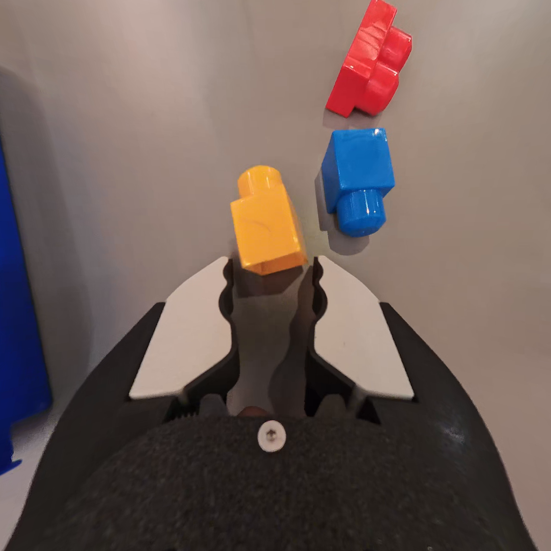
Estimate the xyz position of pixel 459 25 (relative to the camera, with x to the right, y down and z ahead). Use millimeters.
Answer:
(154, -210, 194)

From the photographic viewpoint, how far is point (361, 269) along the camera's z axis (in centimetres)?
15.0

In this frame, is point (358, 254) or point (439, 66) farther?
point (439, 66)

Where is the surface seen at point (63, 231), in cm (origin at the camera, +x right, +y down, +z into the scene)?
(-13.9, -2.9, 15.1)

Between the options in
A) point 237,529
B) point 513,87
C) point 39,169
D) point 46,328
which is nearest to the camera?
point 237,529

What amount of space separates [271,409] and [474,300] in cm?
14.4

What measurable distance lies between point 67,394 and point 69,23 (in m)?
0.279

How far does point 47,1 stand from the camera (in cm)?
19.0

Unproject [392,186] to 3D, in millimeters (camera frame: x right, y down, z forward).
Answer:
(65, -50, 129)

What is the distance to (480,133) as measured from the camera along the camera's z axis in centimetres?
17.3

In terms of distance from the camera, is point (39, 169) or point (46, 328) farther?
point (39, 169)

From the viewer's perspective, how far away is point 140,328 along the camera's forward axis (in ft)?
0.261

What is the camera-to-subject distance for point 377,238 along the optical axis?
0.155 metres

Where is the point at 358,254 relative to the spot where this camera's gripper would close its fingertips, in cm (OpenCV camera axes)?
(5.6, -0.5, 0.9)

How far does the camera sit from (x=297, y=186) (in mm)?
161

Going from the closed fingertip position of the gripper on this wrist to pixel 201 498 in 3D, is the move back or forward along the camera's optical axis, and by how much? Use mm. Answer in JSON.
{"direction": "back", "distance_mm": 102}

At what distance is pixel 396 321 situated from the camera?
0.272 feet

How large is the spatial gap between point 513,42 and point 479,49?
0.103ft

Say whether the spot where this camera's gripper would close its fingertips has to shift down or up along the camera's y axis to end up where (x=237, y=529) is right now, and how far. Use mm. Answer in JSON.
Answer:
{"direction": "down", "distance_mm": 51}

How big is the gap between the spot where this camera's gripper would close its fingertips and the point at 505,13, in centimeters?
29.6

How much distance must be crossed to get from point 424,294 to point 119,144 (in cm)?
23.4

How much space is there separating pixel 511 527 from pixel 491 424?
0.131 meters

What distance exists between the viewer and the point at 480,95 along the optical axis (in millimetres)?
180

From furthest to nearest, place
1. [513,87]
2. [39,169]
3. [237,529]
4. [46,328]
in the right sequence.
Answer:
[513,87] > [39,169] > [46,328] > [237,529]

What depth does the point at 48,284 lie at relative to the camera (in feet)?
0.473

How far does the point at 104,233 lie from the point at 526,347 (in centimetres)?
27.6

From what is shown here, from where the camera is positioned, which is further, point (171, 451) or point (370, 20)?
point (370, 20)
